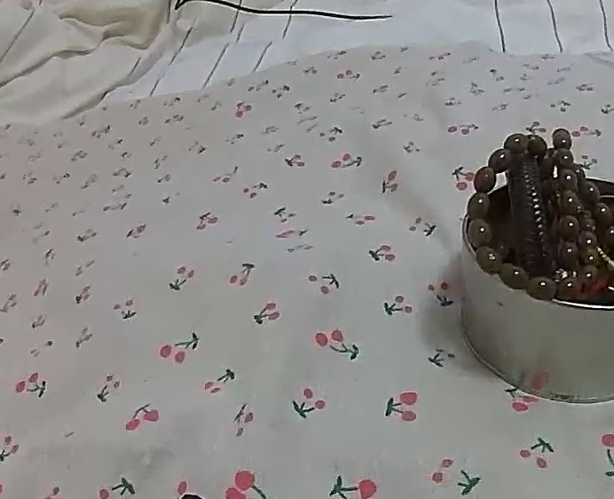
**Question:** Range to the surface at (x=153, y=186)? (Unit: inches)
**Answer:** 14.6 inches, roughly.

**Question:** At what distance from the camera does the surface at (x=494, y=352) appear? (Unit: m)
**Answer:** It's about 0.197 metres away.

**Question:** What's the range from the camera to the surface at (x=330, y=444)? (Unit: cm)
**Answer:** The depth is 17.8 centimetres.

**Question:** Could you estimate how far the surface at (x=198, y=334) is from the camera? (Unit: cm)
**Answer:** Looks like 23.3 centimetres.

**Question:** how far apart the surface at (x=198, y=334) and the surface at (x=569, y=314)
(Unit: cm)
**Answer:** Looks like 15.1 centimetres.

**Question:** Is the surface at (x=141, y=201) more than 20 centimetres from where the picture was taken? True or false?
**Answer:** True.

